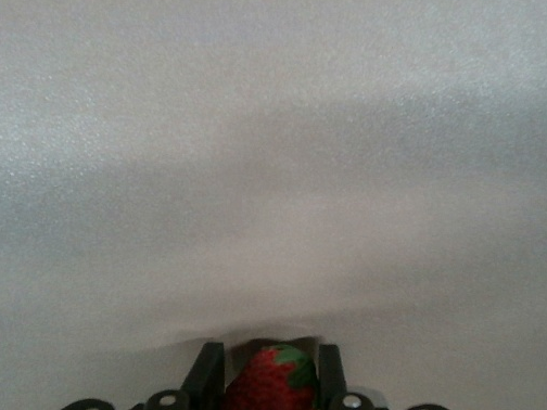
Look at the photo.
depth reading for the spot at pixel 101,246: 14.9 centimeters.
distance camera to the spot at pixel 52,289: 15.1 centimeters.
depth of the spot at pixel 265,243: 15.1 centimeters.
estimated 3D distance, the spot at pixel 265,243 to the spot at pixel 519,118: 10.2 centimeters.
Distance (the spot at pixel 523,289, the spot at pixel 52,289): 17.6 centimeters.
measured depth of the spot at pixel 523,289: 15.7 centimeters.
